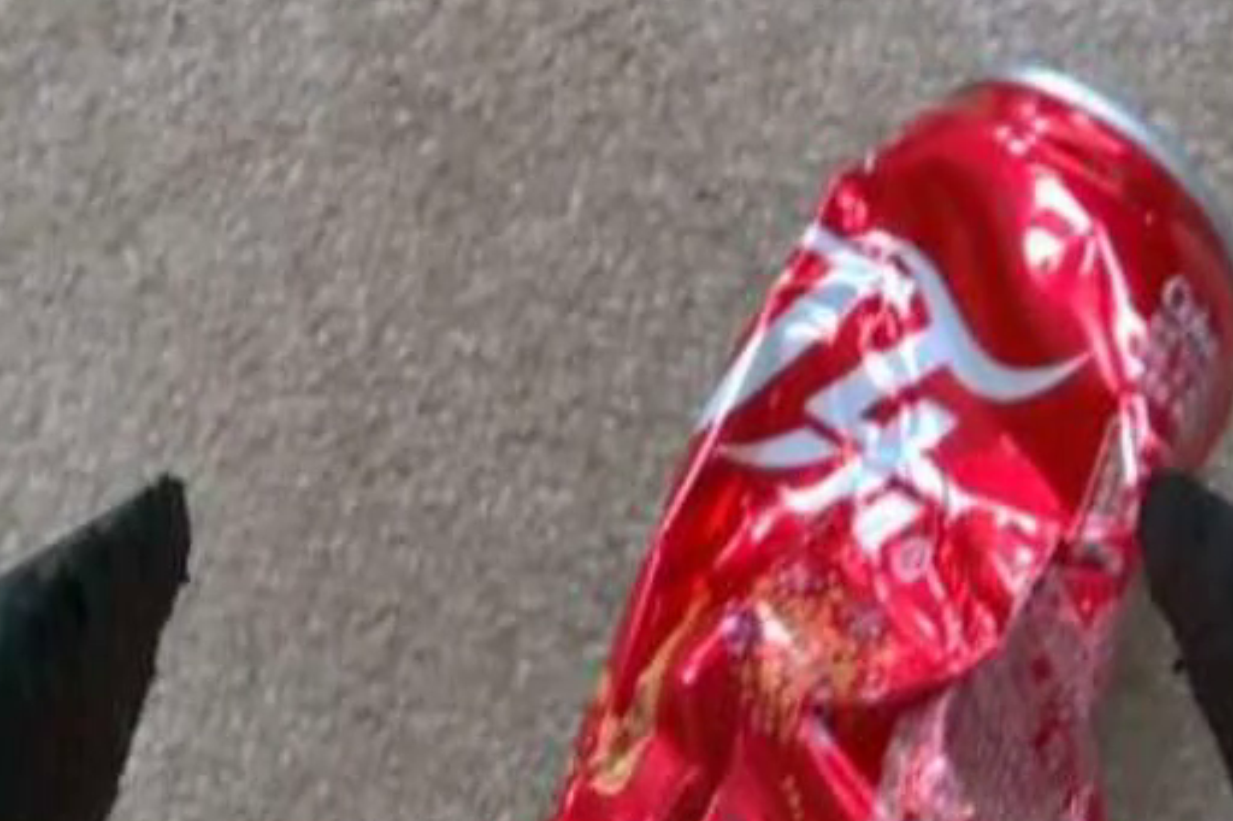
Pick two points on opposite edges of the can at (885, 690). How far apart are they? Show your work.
True span ≈ 6.6 cm
Edges: (621, 624), (1098, 745)
Span in the image = √((1098 − 621)² + (745 − 624)²) = 492 px
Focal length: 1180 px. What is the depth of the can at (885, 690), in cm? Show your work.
Distance from the camera = focal length × true span / span in the image = 1180 × 6.6 / 492 = 15.8 cm
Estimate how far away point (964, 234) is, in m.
0.165
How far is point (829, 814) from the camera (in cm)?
14.4
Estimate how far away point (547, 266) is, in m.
0.214
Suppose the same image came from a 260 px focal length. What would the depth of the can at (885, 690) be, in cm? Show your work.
Distance from the camera = focal length × true span / span in the image = 260 × 6.6 / 492 = 3.5 cm
